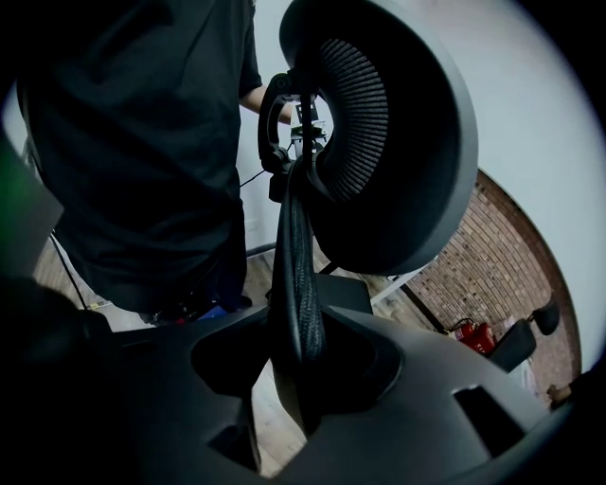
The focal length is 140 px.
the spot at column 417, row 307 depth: 134.3cm
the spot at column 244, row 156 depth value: 66.2cm
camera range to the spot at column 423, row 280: 126.0cm
